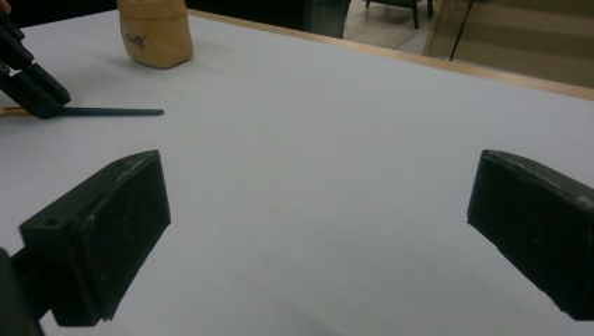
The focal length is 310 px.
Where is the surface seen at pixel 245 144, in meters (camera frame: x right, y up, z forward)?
(-0.043, 0.019, 0.257)

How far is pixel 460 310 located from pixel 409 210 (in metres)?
0.067

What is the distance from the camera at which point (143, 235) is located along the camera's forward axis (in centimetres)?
7.7

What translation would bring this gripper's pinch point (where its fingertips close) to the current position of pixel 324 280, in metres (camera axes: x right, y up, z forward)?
(0.006, -0.053, 0.049)

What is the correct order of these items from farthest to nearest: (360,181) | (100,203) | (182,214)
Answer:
(360,181)
(182,214)
(100,203)

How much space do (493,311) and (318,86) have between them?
0.267 meters

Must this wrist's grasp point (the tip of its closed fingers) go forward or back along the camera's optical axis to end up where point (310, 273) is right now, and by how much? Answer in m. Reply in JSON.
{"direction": "forward", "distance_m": 0.052}

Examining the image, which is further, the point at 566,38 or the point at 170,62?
the point at 566,38

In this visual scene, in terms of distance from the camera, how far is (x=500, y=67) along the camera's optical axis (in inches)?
52.38

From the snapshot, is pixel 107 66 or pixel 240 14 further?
pixel 240 14

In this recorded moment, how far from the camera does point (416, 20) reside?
119.02 inches

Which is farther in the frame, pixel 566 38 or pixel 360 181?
pixel 566 38

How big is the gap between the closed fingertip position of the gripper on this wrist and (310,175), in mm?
115

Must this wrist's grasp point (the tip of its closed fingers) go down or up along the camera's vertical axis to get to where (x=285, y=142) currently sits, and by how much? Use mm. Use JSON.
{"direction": "up", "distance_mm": 28}

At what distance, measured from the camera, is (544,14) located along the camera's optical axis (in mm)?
1162

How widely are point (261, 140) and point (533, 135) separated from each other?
0.243 m

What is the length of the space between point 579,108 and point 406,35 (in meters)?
2.859

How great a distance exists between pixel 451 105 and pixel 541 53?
1306 millimetres

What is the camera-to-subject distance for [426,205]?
20.4 centimetres

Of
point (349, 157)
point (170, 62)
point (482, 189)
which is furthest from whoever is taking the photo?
point (170, 62)

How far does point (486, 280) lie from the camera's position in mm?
161

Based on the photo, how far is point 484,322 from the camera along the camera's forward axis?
144 mm

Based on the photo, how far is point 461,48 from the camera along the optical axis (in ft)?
4.473

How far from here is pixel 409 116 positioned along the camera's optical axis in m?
0.295

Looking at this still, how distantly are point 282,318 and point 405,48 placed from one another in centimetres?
278.1

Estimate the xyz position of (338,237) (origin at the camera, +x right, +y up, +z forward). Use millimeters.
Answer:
(25, -42, 183)

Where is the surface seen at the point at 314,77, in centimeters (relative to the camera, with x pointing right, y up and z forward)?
(2.1, 10.8, 36.5)
